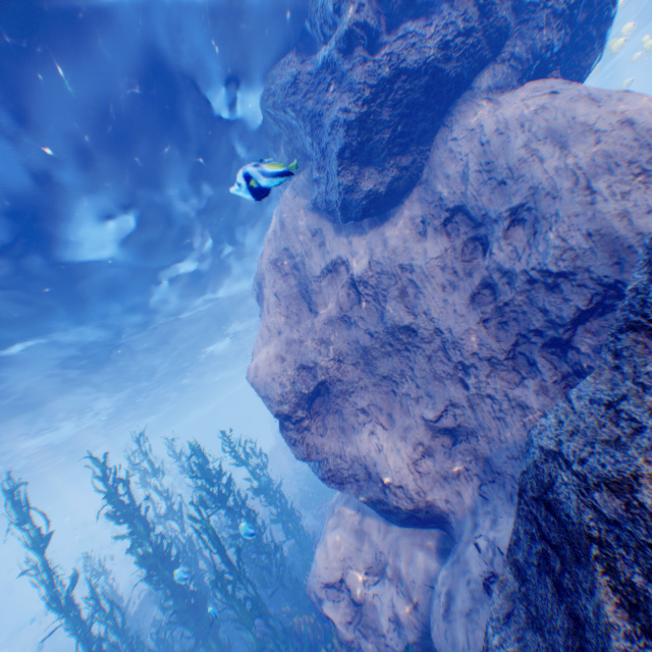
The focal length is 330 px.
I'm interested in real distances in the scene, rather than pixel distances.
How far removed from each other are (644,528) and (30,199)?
33.9 feet

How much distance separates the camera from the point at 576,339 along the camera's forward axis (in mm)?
4707

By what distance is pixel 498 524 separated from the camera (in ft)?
16.9

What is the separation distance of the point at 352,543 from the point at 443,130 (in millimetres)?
8665

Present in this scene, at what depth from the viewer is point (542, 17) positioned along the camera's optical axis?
5660 millimetres

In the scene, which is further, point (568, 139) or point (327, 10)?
point (327, 10)

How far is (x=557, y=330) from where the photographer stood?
4.87m

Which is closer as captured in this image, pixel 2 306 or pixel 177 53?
pixel 177 53

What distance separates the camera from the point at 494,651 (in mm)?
2977

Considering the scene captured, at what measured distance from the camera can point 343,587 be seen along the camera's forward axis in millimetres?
6695

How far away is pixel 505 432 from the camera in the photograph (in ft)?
17.8

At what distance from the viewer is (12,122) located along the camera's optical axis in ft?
18.5

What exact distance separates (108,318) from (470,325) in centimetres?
1328

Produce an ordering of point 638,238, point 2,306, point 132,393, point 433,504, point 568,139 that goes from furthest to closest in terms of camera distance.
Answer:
point 132,393 → point 2,306 → point 433,504 → point 568,139 → point 638,238

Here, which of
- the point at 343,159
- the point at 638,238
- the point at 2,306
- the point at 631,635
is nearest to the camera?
the point at 631,635

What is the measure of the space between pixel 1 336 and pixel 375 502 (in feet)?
39.0

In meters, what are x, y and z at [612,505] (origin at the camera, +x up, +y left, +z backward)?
(-1.14, -1.82, -2.07)

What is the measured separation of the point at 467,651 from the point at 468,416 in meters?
3.18

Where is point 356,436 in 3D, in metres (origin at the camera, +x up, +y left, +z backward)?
(-2.35, -0.64, -6.92)

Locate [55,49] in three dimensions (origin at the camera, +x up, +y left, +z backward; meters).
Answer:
(4.39, 4.29, -5.17)

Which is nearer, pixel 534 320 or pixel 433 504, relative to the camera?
pixel 534 320

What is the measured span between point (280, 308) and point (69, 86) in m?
5.64

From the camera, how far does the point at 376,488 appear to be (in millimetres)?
6402
